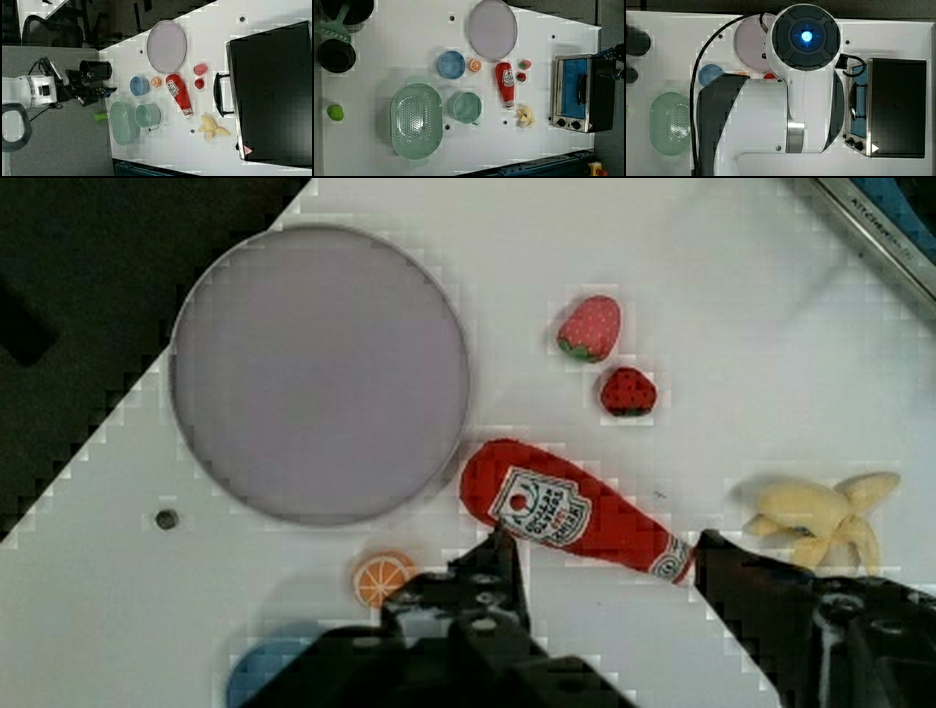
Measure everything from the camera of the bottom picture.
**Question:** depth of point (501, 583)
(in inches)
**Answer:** 5.1 inches

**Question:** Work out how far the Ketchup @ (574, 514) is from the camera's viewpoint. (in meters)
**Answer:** 0.528 meters

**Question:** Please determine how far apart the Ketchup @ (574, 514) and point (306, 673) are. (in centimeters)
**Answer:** 44.3 centimeters

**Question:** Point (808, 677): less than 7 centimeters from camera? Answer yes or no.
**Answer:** No

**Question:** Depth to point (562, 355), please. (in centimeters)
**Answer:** 57.5 centimeters

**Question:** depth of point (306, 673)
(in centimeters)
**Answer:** 9.6 centimeters

